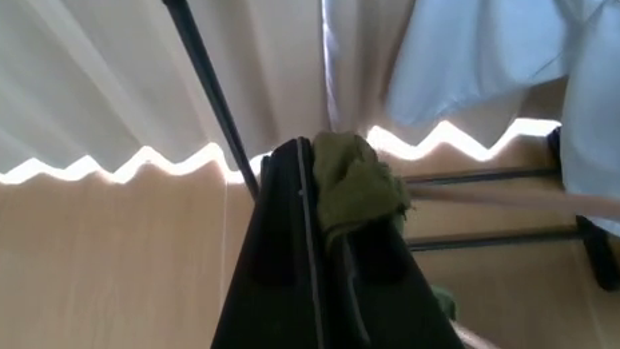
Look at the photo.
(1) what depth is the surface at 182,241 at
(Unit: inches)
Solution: about 46.7in
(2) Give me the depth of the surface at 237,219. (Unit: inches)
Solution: about 47.0in
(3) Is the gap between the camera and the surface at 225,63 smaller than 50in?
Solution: yes
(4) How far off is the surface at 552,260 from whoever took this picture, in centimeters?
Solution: about 105.8cm
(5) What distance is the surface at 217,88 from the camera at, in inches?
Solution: about 24.4in
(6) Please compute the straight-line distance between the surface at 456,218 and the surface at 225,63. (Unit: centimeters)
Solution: about 67.1cm
